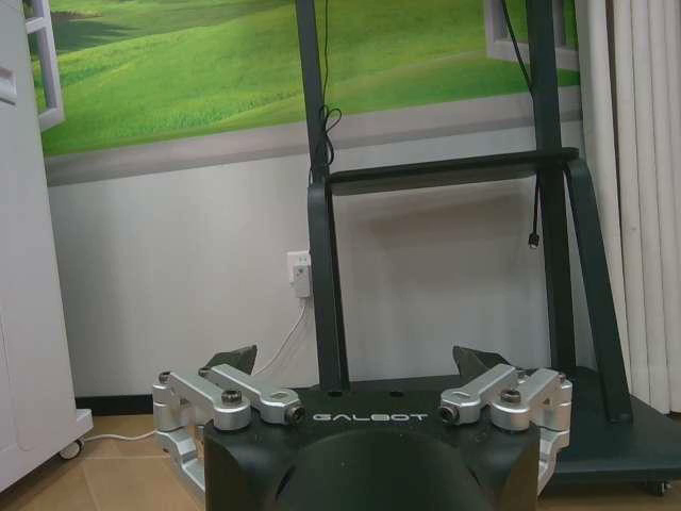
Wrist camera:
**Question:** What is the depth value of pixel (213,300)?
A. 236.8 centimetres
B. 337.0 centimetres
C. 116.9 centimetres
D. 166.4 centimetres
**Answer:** C.

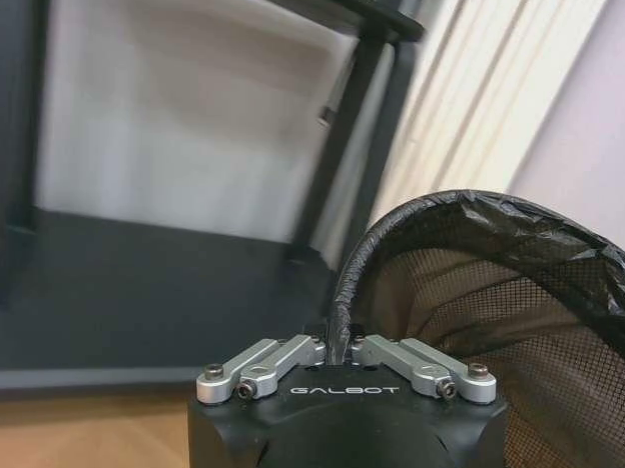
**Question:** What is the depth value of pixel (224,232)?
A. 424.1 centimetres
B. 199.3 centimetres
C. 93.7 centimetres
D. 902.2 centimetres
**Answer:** C.

